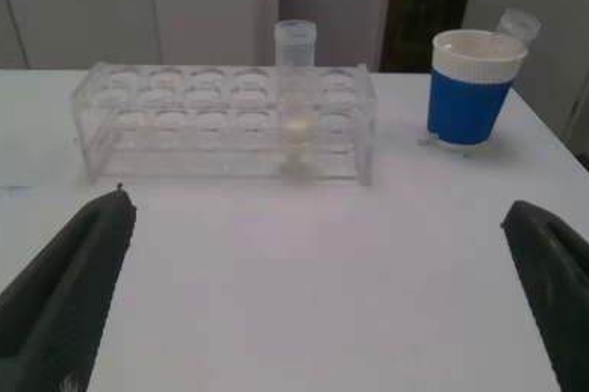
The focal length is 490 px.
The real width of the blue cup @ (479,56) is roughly 2.4 in.
